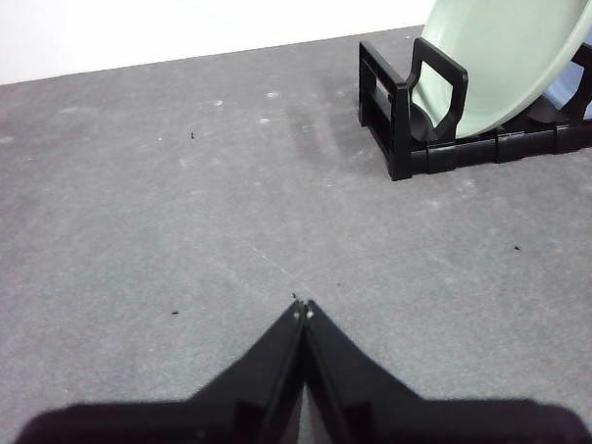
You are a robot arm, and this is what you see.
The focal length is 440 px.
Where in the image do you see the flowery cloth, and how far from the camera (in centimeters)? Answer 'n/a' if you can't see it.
n/a
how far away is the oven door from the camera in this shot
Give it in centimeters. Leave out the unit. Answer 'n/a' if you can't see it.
n/a
Give a pixel on the green plate, and its distance along the optical axis in centimeters. Answer 'n/a' if you can't see it.
(502, 60), 36.0 cm
